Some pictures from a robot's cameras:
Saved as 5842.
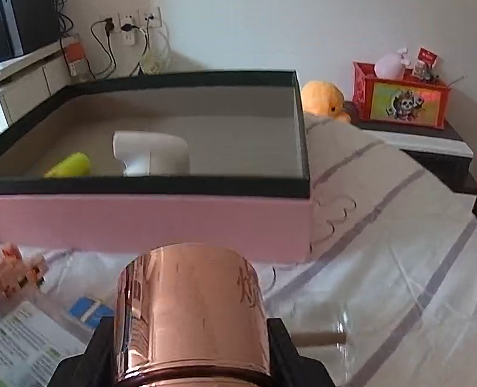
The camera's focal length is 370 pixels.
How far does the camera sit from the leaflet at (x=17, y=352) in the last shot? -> About 0.133 m.
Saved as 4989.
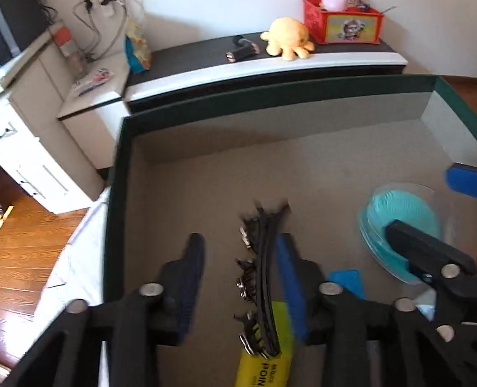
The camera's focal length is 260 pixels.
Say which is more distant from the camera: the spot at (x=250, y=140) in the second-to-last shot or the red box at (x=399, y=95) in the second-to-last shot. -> The red box at (x=399, y=95) in the second-to-last shot.
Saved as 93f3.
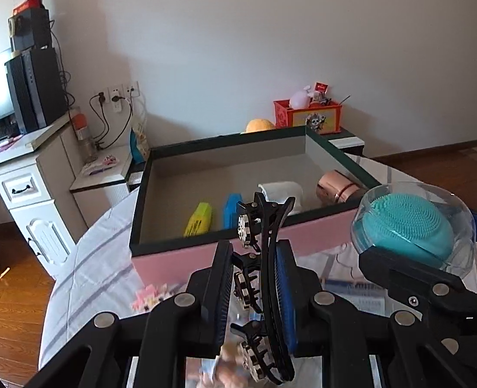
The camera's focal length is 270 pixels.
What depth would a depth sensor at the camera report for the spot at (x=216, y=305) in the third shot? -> About 0.080 m.
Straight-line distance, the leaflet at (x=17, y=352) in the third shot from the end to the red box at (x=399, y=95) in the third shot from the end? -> About 1.264 m.
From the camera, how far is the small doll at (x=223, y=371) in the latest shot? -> About 0.148 m.
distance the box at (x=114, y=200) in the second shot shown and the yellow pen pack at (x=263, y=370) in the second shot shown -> About 0.123 m.
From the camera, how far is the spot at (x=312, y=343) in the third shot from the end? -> About 0.170 m.
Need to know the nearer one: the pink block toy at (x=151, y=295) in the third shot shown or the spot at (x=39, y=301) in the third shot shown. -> The pink block toy at (x=151, y=295) in the third shot shown.
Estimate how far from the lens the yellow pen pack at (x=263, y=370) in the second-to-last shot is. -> About 0.108 m.
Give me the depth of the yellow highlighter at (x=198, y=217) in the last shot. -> About 0.319 m.
